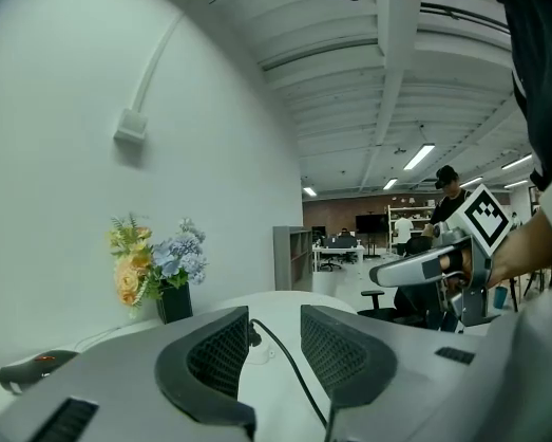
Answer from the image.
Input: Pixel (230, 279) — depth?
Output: approx. 0.781 meters
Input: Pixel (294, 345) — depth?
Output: approx. 0.310 meters
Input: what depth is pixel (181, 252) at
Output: approx. 0.325 meters
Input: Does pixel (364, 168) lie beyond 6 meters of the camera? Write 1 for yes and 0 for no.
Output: 0
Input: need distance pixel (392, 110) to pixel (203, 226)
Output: approx. 2.734 meters
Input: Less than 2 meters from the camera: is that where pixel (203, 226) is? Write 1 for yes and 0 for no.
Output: 1
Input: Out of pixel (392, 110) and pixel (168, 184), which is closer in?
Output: pixel (168, 184)
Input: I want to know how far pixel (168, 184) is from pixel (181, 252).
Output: approx. 0.323 meters
